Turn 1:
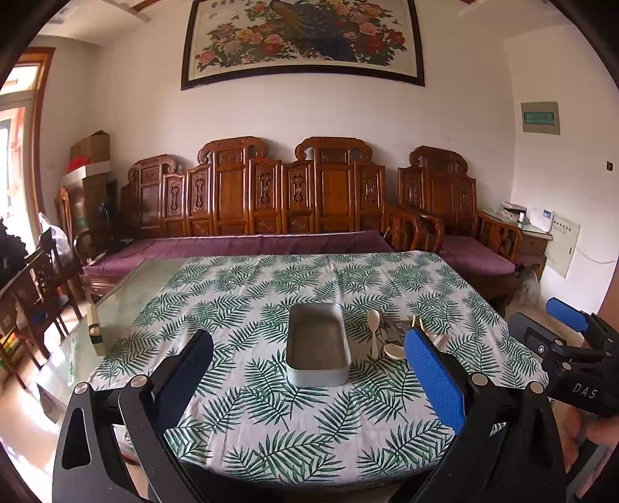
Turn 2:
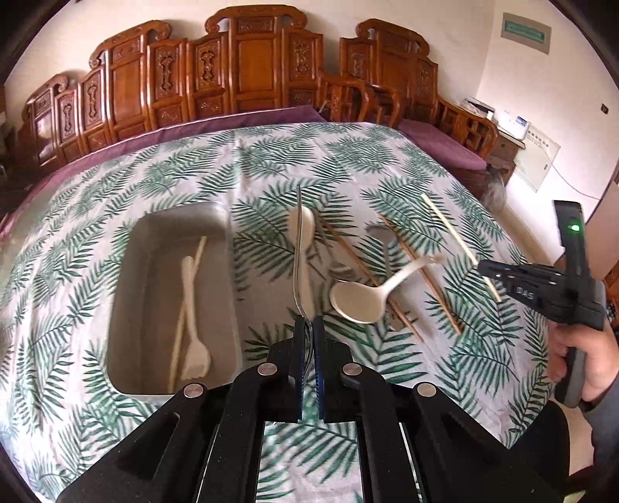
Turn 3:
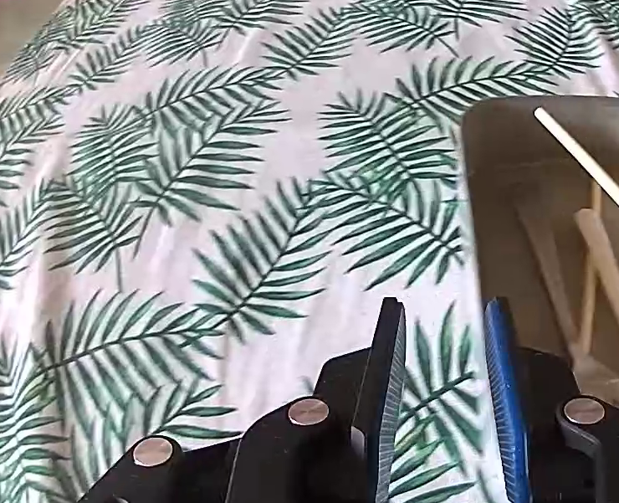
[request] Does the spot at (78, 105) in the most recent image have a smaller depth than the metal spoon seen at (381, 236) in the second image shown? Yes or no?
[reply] No
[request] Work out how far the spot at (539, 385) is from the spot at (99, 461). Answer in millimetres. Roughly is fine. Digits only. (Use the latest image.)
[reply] 231
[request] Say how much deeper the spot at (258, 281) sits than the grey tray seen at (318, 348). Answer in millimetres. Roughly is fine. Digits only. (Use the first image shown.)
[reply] 275
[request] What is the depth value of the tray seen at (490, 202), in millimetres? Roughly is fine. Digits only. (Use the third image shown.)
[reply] 277
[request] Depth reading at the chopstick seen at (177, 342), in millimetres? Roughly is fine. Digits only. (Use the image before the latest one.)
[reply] 200
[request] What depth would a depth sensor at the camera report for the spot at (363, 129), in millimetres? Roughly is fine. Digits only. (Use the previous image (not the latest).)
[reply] 611
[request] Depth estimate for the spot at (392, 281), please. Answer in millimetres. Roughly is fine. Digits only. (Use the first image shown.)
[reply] 769
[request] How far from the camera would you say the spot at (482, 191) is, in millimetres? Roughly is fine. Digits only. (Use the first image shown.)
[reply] 1553
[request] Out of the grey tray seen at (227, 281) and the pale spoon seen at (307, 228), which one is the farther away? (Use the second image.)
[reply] pale spoon
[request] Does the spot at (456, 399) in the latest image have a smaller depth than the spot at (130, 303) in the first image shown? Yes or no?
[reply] Yes
